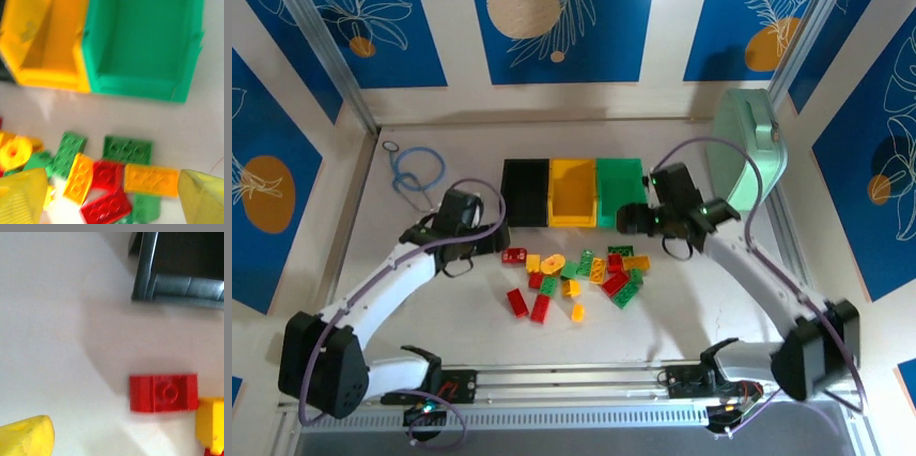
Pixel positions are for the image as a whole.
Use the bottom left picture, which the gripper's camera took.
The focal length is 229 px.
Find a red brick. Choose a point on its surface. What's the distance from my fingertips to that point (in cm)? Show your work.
Where the fingertips would meet: pixel (142, 426), depth ≈ 9.4 cm
Red brick: pixel (162, 392), depth ≈ 18.9 cm
Ahead = object depth − fingertip depth = 18.9 − 9.4 = 9.5 cm
Right of the fingertips ≈ 1.9 cm
Down from the fingertips ≈ 0.7 cm
Distance = √(ahead² + right² + down²) = √(9.5² + 1.9² + 0.7²) = 9.7 cm
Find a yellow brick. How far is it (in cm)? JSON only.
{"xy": [219, 420], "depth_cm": 18.9}
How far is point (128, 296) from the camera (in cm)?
21.4
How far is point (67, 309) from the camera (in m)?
0.201
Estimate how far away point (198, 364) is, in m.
0.224
